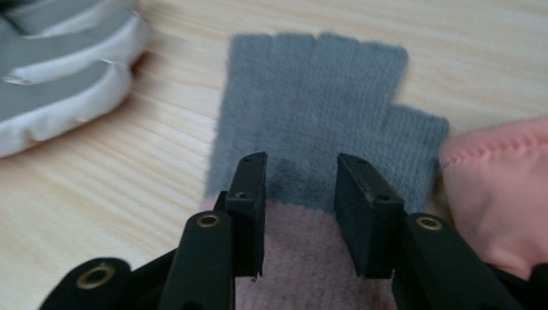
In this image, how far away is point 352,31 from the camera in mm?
164

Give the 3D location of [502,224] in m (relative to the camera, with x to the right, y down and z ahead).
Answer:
(0.070, 0.021, 0.085)

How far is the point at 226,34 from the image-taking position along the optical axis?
171 millimetres

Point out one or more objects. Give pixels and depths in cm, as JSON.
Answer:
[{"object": "grey palm", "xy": [57, 71], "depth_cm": 13.6}]

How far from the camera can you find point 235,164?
136 millimetres

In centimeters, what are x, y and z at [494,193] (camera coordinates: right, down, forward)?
(7.0, 1.2, 8.8)

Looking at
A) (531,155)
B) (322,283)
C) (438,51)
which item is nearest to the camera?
(531,155)

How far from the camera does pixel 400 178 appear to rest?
0.11 meters

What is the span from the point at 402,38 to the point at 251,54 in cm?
8.7

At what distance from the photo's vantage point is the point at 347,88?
146mm

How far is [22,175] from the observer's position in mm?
144

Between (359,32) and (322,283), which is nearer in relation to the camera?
(322,283)

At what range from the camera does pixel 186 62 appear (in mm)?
165

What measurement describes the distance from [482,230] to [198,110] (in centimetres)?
13.3

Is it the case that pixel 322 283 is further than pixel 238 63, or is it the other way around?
pixel 238 63

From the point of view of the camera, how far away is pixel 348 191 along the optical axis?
0.289 feet

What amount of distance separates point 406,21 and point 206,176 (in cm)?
14.5

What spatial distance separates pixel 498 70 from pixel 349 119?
0.09 m
